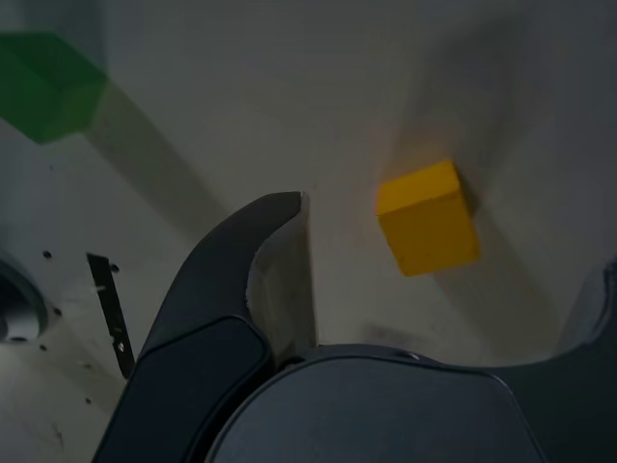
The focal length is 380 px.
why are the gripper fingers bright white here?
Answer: They're not, they're dark.
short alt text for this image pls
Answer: Open gripper above colored blocks
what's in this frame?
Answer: A dim view of an open gripper over a pale surface, with a yellow-orange block between its fingers and a green block at the upper left.
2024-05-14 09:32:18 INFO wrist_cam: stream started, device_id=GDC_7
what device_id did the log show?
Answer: GDC_7
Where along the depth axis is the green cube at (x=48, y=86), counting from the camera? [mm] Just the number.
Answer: 193
